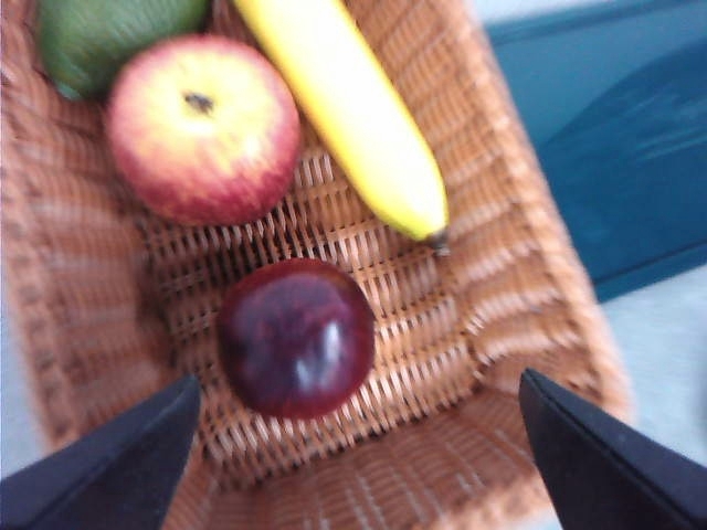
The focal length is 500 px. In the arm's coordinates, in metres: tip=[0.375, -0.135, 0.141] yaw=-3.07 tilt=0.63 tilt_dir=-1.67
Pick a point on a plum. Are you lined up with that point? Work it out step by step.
Plum: at (295, 337)
Going straight down, the gripper lands at: (348, 389)
Error right in the picture ≈ -0.019 m
Error up in the picture ≈ 0.016 m
Picture right, in the arm's axes = (cos(yaw), sin(yaw)) = (cos(-3.07), sin(-3.07)) = (-0.997, -0.072)
Picture up, in the arm's axes = (-sin(yaw), cos(yaw)) = (0.072, -0.997)
Move = error right * picture right + error up * picture up = -0.019 * (-0.997, -0.072) + 0.016 * (0.072, -0.997) = (0.020, -0.015) m
Goal = tip + move = (0.375, -0.135) + (0.020, -0.015) = (0.395, -0.150) m
Length of the move = sqrt(0.020^2 + (-0.015)^2) = 0.025 m
Lined up (within 0.02 m)? 0.025 >= 0.02, so no
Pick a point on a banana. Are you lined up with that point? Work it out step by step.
Banana: at (348, 116)
Going straight down, the gripper lands at: (348, 389)
Error right in the picture ≈ 0.001 m
Error up in the picture ≈ 0.109 m
Picture right, in the arm's axes = (cos(yaw), sin(yaw)) = (cos(-3.07), sin(-3.07)) = (-0.997, -0.072)
Picture up, in the arm's axes = (-sin(yaw), cos(yaw)) = (0.072, -0.997)
Move = error right * picture right + error up * picture up = 0.001 * (-0.997, -0.072) + 0.109 * (0.072, -0.997) = (0.007, -0.109) m
Goal = tip + move = (0.375, -0.135) + (0.007, -0.109) = (0.382, -0.244) m
Length of the move = sqrt(0.007^2 + (-0.109)^2) = 0.109 m
Lined up (within 0.02 m)? 0.109 >= 0.02, so no
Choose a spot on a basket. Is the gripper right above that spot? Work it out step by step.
Basket: at (487, 299)
Going straight down, the gripper lands at: (348, 389)
Error right in the picture ≈ 0.065 m
Error up in the picture ≈ 0.038 m
Picture right, in the arm's axes = (cos(yaw), sin(yaw)) = (cos(-3.07), sin(-3.07)) = (-0.997, -0.072)
Picture up, in the arm's axes = (-sin(yaw), cos(yaw)) = (0.072, -0.997)
Move = error right * picture right + error up * picture up = 0.065 * (-0.997, -0.072) + 0.038 * (0.072, -0.997) = (-0.062, -0.043) m
Goal = tip + move = (0.375, -0.135) + (-0.062, -0.043) = (0.313, -0.178) m
Length of the move = sqrt((-0.062)^2 + (-0.043)^2) = 0.075 m
Lined up (within 0.02 m)? 0.075 >= 0.02, so no
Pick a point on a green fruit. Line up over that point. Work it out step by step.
Green fruit: at (105, 34)
Going straight down, the gripper lands at: (348, 389)
Error right in the picture ≈ -0.092 m
Error up in the picture ≈ 0.129 m
Picture right, in the arm's axes = (cos(yaw), sin(yaw)) = (cos(-3.07), sin(-3.07)) = (-0.997, -0.072)
Picture up, in the arm's axes = (-sin(yaw), cos(yaw)) = (0.072, -0.997)
Move = error right * picture right + error up * picture up = -0.092 * (-0.997, -0.072) + 0.129 * (0.072, -0.997) = (0.101, -0.122) m
Goal = tip + move = (0.375, -0.135) + (0.101, -0.122) = (0.476, -0.257) m
Length of the move = sqrt(0.101^2 + (-0.122)^2) = 0.158 m
Lined up before the move (within 0.02 m)? 0.158 >= 0.02, so no
